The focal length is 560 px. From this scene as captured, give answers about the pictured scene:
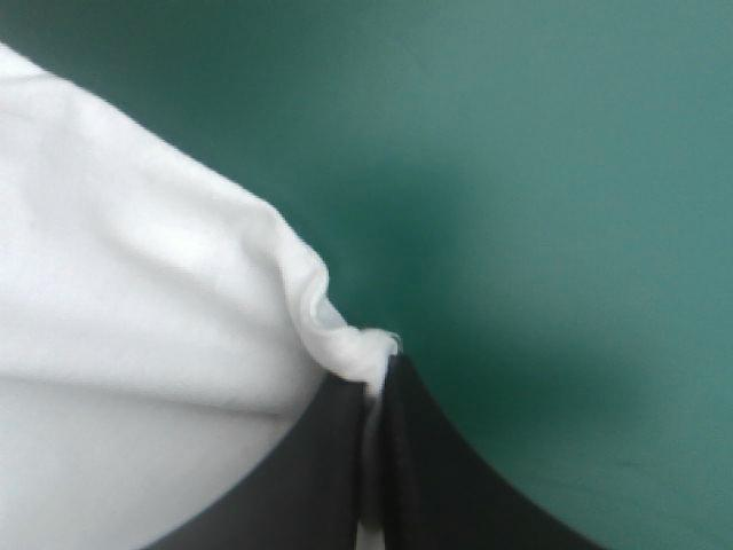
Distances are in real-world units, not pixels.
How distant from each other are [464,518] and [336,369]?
47 mm

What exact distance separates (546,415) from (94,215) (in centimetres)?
10.3

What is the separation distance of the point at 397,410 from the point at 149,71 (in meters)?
0.082

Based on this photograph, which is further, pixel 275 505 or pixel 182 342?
pixel 182 342

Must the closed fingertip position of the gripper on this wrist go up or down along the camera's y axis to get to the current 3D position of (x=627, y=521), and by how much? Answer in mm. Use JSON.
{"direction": "down", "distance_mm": 23}

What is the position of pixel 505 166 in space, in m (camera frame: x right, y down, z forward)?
(0.027, -0.016, 0.110)

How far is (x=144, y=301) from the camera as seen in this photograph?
0.121 meters

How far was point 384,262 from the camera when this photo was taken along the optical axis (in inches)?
4.54

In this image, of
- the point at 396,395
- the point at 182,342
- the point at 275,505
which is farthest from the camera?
the point at 182,342

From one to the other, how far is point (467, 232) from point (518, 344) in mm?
25

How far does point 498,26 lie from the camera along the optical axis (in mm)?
108

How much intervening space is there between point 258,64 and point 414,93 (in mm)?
31

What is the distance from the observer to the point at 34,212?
12.2cm

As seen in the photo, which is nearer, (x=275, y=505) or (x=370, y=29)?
(x=275, y=505)

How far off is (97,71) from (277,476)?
0.089 meters

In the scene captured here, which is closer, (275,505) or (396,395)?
(275,505)

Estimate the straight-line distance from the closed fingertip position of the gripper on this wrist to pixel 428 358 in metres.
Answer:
0.016

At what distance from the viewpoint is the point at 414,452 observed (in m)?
0.082

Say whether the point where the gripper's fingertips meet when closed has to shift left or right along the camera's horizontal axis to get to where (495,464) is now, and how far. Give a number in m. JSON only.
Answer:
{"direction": "right", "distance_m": 0.025}

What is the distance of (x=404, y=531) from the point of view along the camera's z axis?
6.6 centimetres

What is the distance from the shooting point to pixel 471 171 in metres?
0.111

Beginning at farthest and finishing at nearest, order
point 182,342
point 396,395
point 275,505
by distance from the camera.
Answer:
point 182,342
point 396,395
point 275,505

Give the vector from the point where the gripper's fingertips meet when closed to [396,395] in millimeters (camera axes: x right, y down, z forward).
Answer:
(4, -6, -23)

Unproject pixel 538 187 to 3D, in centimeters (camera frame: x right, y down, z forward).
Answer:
(3.4, -1.2, 11.0)

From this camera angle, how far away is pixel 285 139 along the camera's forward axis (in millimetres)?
113

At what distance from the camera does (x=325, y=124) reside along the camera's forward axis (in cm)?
11.2

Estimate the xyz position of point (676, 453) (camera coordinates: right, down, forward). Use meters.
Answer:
(0.062, 0.041, 0.114)
